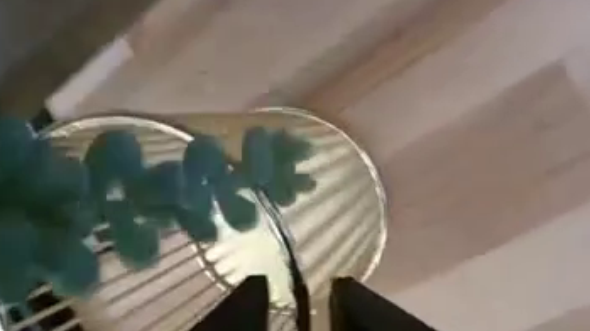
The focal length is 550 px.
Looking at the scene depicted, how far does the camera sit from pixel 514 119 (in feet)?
0.595

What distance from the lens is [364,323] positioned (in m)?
0.083

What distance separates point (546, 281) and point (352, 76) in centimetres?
9.4

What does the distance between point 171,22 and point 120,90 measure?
36 millimetres

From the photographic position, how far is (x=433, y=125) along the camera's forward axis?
0.189 meters

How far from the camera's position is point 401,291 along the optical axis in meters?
0.199

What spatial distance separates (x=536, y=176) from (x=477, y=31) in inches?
1.96

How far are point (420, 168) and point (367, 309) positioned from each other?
110 millimetres

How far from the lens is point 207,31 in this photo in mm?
211

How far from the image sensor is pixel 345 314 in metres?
0.090

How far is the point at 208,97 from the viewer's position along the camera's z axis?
0.215 metres

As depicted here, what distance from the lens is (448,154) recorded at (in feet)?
0.619

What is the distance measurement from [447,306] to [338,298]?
0.112m

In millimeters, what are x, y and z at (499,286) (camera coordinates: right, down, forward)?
(69, 41, 188)

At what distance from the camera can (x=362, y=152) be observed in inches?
7.79

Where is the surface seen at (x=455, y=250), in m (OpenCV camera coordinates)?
(0.055, 0.030, 0.191)

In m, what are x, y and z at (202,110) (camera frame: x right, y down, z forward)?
(-0.037, -0.021, 0.217)

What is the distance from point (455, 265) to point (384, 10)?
3.54 inches
